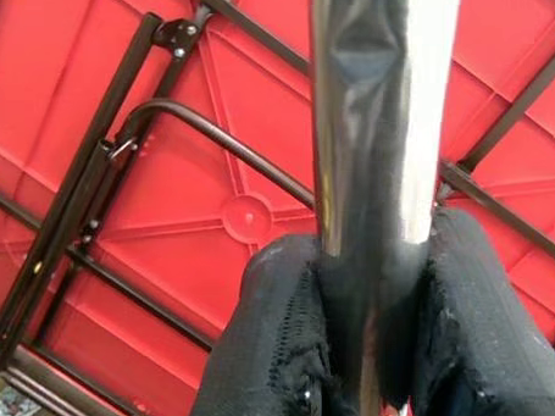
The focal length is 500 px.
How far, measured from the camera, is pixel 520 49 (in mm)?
512

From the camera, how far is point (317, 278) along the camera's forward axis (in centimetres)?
7.5

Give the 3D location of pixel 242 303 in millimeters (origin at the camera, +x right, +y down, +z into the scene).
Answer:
(-5, 15, 77)

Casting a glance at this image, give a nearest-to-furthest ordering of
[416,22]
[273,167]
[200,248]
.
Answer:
1. [416,22]
2. [273,167]
3. [200,248]

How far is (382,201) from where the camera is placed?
0.066 meters

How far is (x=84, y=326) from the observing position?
2.595 ft

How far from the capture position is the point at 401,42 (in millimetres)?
64

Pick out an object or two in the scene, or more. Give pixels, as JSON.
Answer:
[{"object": "metal handle", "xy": [375, 110]}]

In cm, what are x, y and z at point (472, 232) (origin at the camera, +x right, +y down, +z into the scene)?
(3.3, 0.4, 8.2)

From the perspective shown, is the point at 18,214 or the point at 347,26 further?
the point at 18,214

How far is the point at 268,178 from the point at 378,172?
1.674ft

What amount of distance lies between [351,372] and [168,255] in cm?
65.0

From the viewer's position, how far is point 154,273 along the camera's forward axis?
721 mm

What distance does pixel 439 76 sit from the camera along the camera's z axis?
0.212 feet

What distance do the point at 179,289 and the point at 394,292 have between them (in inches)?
26.52

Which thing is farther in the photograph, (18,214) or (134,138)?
(18,214)

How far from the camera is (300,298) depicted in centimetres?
7.2

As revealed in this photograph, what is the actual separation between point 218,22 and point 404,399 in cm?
56.0
